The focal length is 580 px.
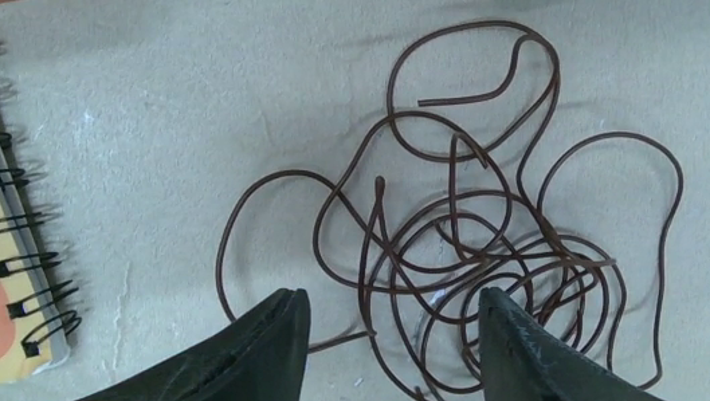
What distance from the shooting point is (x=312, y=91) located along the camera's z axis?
189 mm

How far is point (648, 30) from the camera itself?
0.653 feet

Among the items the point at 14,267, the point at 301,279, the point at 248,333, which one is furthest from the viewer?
the point at 301,279

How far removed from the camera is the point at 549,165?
20.4cm

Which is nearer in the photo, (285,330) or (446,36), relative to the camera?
(285,330)

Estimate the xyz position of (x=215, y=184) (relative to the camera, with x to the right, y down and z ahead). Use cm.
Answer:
(-4.4, -0.5, 19.0)

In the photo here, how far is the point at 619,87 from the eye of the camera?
201 mm

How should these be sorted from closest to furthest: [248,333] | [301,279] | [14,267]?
[248,333] → [14,267] → [301,279]

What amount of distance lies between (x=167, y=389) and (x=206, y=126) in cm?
11.5

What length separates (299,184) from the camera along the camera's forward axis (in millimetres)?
193

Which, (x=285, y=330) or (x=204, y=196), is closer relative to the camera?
(x=285, y=330)

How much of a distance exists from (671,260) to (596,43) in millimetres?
92

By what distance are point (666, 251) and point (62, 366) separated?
0.722ft

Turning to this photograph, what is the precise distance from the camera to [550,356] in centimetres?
9.3

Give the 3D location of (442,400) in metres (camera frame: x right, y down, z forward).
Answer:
(0.033, 0.075, 0.214)

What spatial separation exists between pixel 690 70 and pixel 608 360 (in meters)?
0.12

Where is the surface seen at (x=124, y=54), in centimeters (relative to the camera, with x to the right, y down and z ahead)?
(-6.8, -4.3, 18.0)

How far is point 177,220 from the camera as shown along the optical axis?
0.625 feet

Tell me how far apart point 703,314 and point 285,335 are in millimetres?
191

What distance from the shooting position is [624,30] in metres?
0.20

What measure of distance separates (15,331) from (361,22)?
139 mm

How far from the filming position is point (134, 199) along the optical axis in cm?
18.8

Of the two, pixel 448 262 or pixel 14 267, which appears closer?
pixel 14 267
